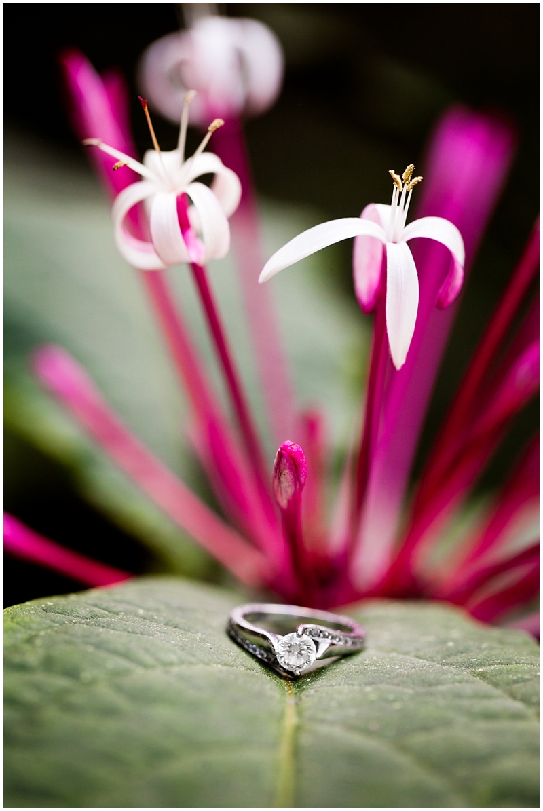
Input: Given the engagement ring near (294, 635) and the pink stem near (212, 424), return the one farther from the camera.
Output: It's the pink stem.
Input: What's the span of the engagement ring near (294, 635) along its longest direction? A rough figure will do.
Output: I'd put the engagement ring near (294, 635) at 2 centimetres.
